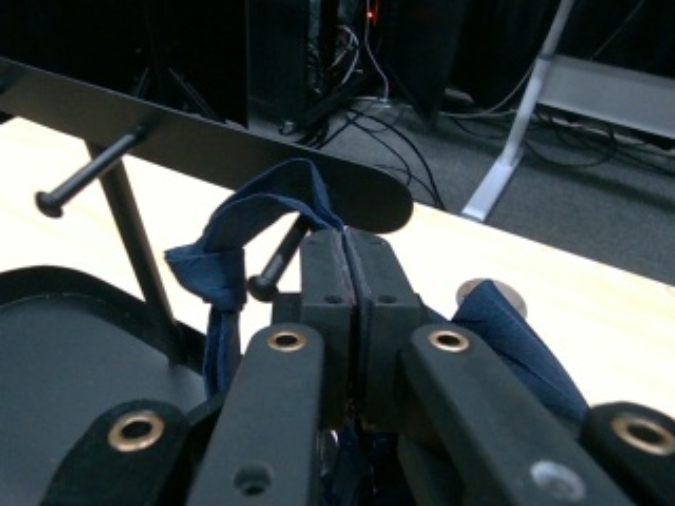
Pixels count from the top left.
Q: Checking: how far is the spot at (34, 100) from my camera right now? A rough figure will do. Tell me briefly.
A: About 16 cm.
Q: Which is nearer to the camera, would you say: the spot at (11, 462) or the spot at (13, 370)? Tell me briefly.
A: Closer: the spot at (11, 462)
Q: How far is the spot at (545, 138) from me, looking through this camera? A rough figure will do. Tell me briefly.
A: Approximately 176 cm.
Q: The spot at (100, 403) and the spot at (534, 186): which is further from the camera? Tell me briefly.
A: The spot at (534, 186), by depth.
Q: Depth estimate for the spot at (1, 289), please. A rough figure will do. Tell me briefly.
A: 30 cm or so.
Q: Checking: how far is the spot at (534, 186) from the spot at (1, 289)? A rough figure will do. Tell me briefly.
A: It's about 154 cm.
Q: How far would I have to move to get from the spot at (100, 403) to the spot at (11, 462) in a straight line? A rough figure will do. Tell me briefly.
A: approx 5 cm
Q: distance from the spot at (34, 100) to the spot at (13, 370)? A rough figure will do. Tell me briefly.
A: It comes to 20 cm.
